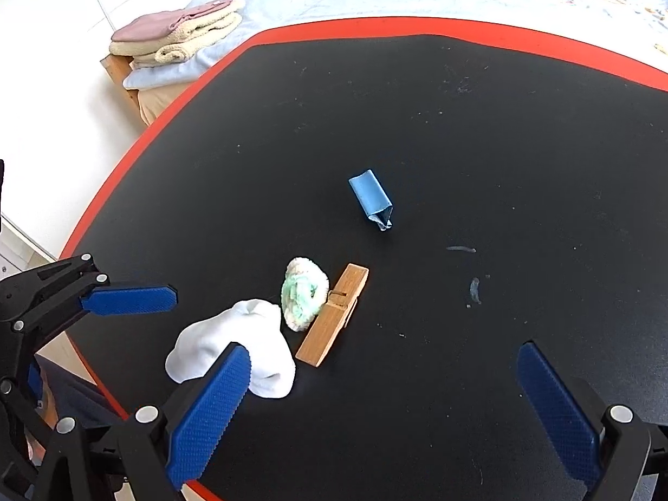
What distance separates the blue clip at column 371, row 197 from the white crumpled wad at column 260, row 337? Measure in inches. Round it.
4

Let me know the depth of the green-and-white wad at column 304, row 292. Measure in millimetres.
162

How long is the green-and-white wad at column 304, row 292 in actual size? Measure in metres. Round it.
0.04

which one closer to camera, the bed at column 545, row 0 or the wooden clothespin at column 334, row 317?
wooden clothespin

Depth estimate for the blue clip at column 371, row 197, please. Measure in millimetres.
183

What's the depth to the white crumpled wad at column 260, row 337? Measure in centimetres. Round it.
14

